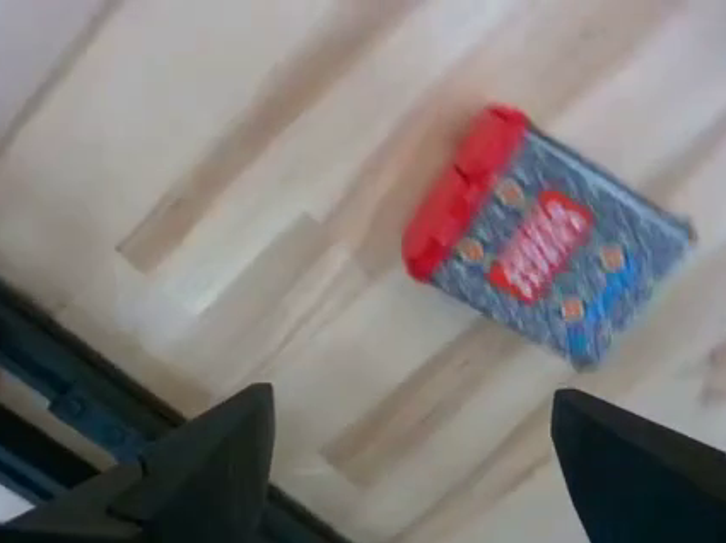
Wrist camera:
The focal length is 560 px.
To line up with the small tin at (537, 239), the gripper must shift right.
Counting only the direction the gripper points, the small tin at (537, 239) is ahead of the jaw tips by 8.9 centimeters.
